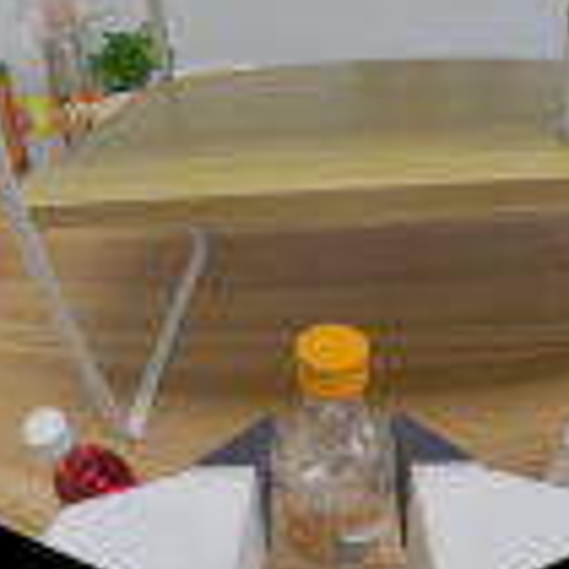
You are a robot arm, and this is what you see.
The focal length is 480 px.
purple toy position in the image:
not in view
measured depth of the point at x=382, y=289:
13.8 inches
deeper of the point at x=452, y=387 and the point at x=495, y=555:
the point at x=452, y=387
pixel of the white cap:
x=46, y=430
